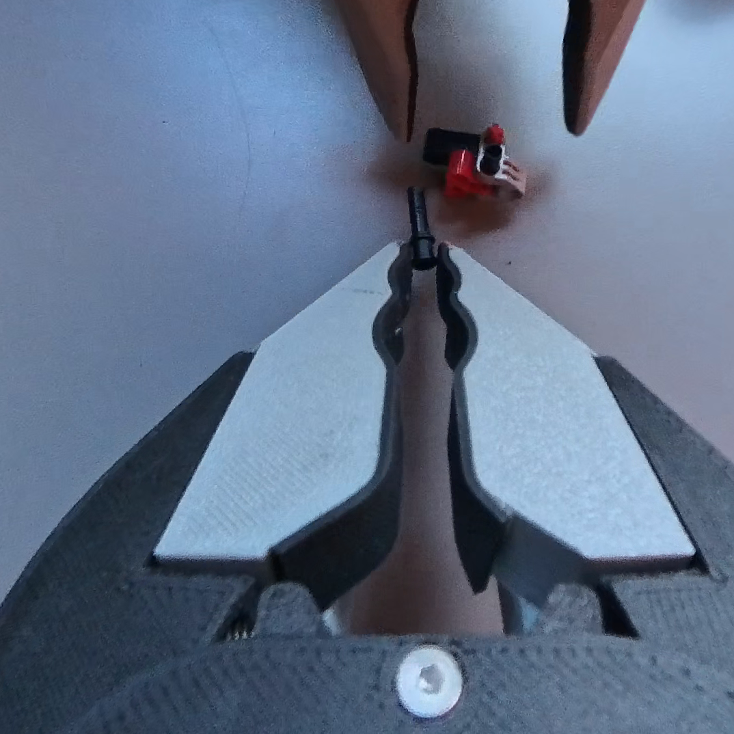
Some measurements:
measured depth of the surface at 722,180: 15.8 cm
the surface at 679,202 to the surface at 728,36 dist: 6.7 cm
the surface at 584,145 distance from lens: 16.2 cm
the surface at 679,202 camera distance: 15.8 cm
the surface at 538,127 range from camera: 16.3 cm
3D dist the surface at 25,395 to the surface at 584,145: 17.7 cm
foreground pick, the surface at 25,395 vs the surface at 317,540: the surface at 317,540
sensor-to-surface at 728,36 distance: 16.4 cm
